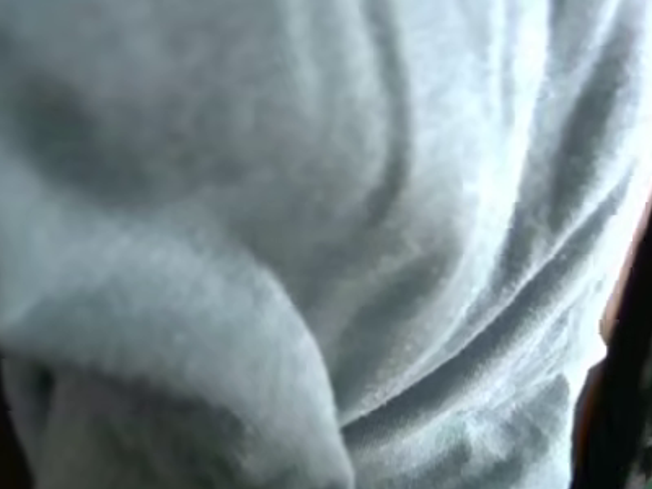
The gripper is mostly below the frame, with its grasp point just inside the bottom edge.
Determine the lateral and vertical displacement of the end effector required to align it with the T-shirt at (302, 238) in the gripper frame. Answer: Right 0.009 m / up 0.039 m
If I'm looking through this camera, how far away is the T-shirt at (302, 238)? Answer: 0.094 m
